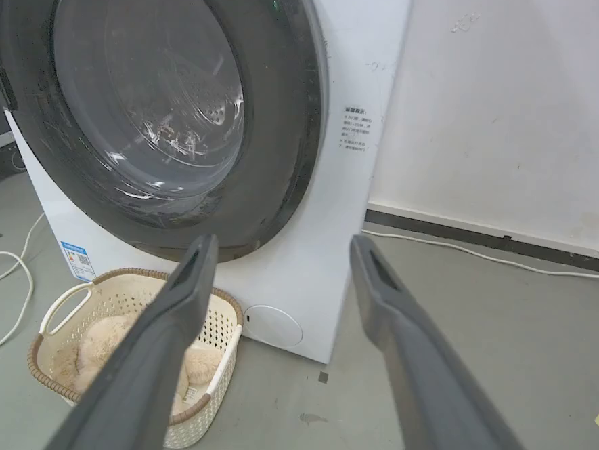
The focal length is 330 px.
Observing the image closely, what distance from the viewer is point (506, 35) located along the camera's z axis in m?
0.715

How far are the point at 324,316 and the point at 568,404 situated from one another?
1.633 ft

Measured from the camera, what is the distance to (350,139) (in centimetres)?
37.4

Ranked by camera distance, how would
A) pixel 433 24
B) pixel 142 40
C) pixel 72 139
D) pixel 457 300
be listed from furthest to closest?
1. pixel 457 300
2. pixel 433 24
3. pixel 72 139
4. pixel 142 40

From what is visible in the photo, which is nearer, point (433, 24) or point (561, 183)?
point (433, 24)

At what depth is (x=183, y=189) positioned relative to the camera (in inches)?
19.88

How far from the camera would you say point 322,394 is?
611 mm

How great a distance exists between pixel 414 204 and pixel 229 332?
2.132 ft

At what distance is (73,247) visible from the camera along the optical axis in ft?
2.184

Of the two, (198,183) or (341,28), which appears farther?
(198,183)

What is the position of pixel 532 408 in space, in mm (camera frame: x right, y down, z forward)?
(424, 334, 620)

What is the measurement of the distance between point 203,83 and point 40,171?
0.378 m

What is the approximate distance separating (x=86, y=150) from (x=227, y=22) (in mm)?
323

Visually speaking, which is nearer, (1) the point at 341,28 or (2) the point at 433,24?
(1) the point at 341,28

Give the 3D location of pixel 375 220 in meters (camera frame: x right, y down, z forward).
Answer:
(0.232, -0.015, 1.048)

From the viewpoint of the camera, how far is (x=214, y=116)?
45.6cm

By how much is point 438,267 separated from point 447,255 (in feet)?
0.230

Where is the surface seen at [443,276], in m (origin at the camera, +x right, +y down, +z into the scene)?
(0.374, 0.133, 0.895)

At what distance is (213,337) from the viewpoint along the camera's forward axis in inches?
24.63

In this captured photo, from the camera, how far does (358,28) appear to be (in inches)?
12.39

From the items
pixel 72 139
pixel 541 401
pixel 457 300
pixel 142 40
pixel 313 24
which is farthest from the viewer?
pixel 457 300

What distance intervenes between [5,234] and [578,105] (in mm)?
1501

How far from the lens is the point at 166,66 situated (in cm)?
43.8
